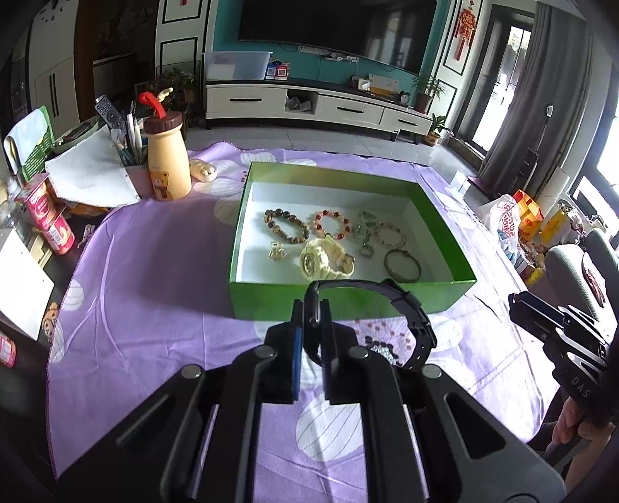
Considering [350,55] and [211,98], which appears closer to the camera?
[211,98]

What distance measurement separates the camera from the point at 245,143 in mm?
1481

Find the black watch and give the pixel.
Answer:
(402,310)

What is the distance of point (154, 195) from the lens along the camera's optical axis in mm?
345

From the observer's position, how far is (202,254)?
0.936 feet

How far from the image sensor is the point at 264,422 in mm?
170

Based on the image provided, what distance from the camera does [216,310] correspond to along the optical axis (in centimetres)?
23.9

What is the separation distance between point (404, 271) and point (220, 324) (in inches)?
9.94

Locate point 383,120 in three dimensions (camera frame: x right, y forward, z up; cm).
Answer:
(65.7, 183.0, 110.2)

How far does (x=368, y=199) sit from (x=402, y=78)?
2.235 meters

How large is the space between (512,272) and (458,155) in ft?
8.768

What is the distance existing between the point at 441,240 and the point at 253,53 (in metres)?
1.678

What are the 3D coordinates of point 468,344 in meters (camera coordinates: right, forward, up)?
(0.218, 0.252, -0.136)

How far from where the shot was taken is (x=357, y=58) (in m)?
1.582

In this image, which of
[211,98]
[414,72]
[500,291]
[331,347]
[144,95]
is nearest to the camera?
[331,347]

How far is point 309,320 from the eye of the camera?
10.2 cm

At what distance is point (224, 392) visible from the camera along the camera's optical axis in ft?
0.186

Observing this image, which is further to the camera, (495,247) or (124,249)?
(495,247)
